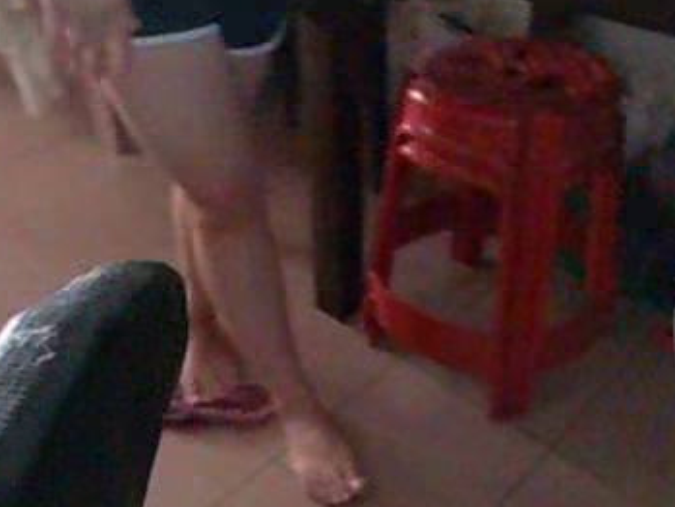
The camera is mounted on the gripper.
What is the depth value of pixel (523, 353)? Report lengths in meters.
1.03 meters.

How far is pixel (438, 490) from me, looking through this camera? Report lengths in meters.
1.01 meters.

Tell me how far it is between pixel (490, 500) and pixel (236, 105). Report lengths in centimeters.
57 centimeters.

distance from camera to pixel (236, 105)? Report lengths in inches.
34 inches.

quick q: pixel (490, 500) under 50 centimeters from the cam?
No.

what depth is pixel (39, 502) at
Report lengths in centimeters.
7 centimeters.

